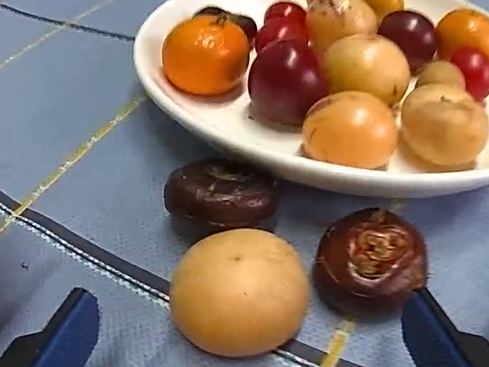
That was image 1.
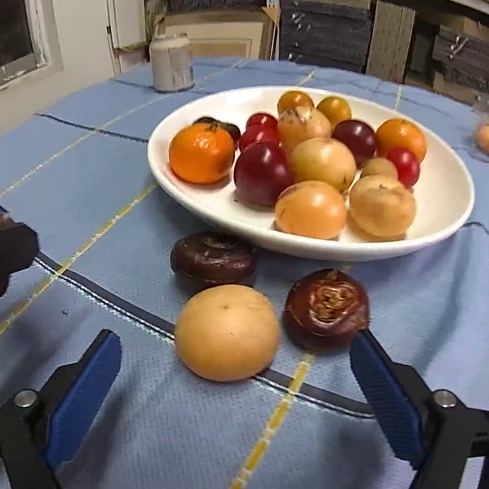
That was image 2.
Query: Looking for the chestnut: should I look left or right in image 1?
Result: Right.
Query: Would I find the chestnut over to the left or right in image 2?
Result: Right.
